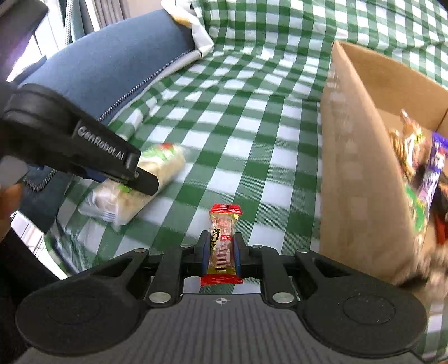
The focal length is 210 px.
Between the point at (252,283) and the green-and-white checked cloth at (252,126), the greater distance from the camera belongs to the green-and-white checked cloth at (252,126).
Between the point at (143,276) and the small red-ended candy packet at (223,241), the greater distance from the camera belongs to the small red-ended candy packet at (223,241).
Between the point at (228,86) and the point at (201,334), the greater distance from the camera belongs to the point at (228,86).
Between the point at (168,135) and the point at (204,188), the greater distance from the camera belongs to the point at (168,135).
The actual distance between the point at (204,188) and the green-and-white checked cloth at (252,126) is close to 13.1 cm.
